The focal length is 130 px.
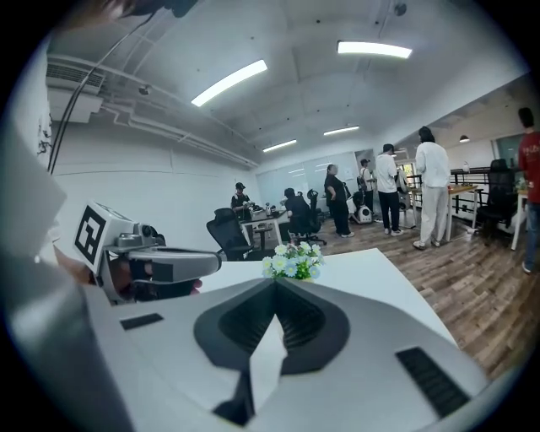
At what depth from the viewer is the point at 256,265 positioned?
665 millimetres

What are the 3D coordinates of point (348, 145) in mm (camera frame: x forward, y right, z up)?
(4393, 3086, 2851)

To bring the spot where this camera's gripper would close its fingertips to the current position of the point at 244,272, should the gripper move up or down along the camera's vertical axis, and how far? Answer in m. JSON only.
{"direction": "down", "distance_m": 0.239}

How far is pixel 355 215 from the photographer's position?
307.4 cm

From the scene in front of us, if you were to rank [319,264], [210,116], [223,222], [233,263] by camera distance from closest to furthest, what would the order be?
[319,264], [233,263], [223,222], [210,116]

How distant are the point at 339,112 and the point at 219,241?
218.97 inches

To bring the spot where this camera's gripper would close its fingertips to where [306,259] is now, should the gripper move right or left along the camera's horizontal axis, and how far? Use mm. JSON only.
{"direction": "right", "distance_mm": 98}

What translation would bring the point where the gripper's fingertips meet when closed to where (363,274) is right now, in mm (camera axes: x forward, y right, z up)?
(282, 338, -166)

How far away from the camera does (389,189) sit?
1.76 meters

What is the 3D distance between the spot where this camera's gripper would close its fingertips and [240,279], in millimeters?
523

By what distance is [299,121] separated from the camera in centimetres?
404.7

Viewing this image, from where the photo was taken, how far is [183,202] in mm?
2457

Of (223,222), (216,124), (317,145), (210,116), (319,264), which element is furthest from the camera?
(317,145)

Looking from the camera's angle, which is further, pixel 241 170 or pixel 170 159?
pixel 241 170

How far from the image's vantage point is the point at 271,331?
0.27 meters

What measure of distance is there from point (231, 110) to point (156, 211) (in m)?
3.20

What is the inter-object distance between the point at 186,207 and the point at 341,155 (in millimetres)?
5620

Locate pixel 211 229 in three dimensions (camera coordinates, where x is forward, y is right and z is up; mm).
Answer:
(1233, -637, -143)

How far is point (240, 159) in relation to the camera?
4.27m

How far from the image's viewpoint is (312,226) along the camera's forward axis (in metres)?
2.18

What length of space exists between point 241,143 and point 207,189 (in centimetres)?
253.8

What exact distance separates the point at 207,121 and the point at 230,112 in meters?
0.72

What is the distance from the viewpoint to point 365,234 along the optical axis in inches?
90.53

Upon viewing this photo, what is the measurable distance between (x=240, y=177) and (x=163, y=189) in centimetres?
297.0

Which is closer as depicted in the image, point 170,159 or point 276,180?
point 170,159

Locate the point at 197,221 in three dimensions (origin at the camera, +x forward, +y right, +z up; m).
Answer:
(2.739, -1.793, -0.147)

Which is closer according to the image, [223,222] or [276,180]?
[223,222]
